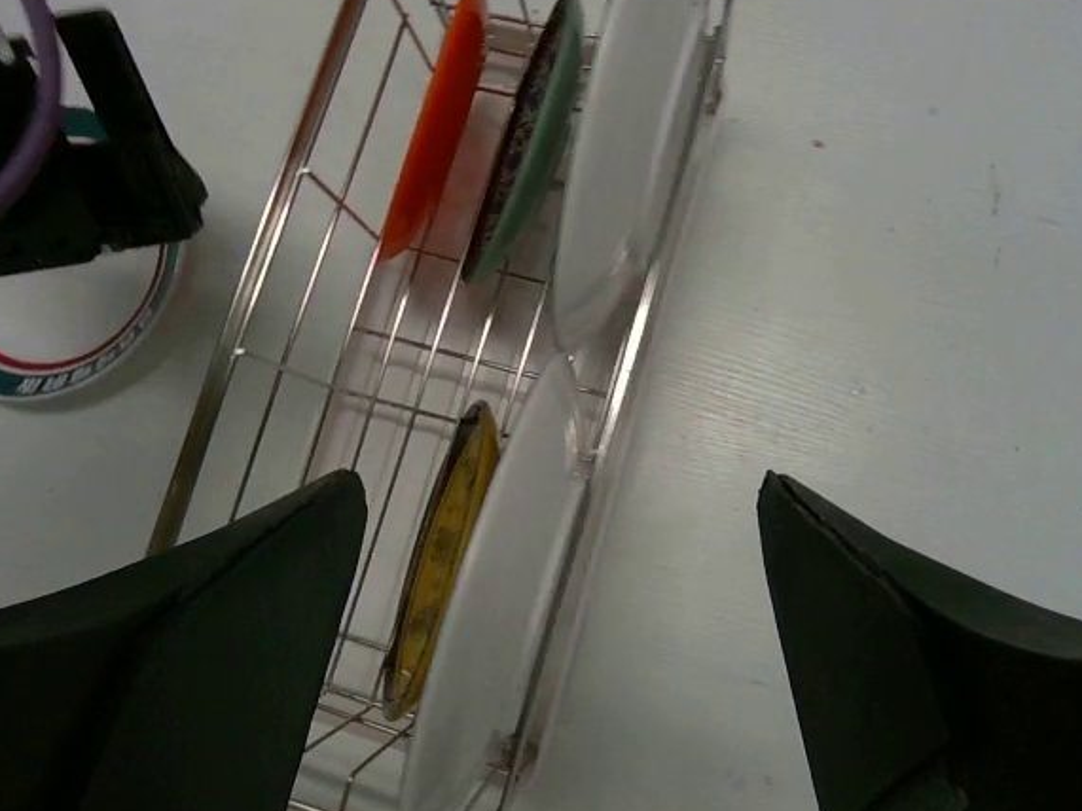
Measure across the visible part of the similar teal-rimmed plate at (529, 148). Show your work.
Physical span ~ 13.1 cm
Edges: (488, 276), (579, 3)
Span in pixels = sqrt((579 - 488)**2 + (276 - 3)**2) = 288 px
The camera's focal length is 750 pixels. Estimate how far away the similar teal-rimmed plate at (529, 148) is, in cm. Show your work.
Depth = focal length * physical span / span in pixels = 750 * 13.1 / 288 = 34.1 cm
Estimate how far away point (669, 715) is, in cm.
41.8
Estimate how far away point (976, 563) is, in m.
0.41
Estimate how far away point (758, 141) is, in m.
0.46
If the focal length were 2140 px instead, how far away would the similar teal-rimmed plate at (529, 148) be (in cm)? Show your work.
Depth = focal length * physical span / span in pixels = 2140 * 13.1 / 288 = 97.3 cm
